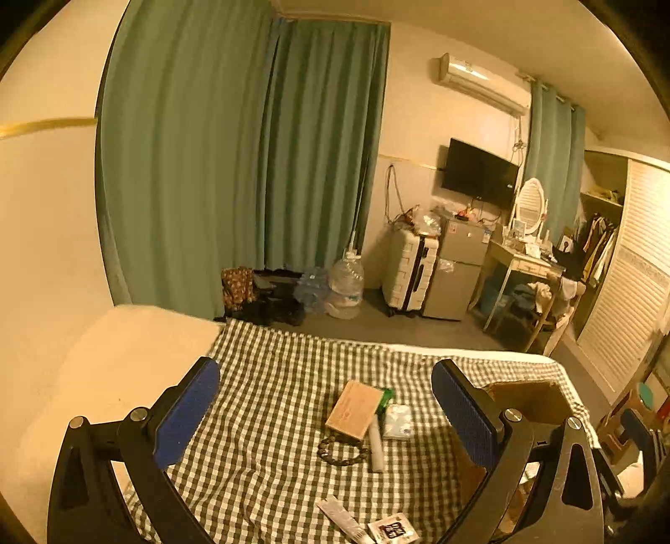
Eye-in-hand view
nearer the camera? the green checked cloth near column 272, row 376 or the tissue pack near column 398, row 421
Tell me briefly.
The tissue pack, it seems.

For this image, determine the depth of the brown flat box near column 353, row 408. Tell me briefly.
I'd say 42.2cm.

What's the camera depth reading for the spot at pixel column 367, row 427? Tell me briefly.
About 39.8cm from the camera.

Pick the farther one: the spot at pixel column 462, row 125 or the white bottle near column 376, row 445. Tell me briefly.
The more distant is the spot at pixel column 462, row 125.

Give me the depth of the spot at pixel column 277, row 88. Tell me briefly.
Approximately 154.6cm.

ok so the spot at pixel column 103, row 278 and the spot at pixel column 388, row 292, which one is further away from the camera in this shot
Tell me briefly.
Probably the spot at pixel column 388, row 292.

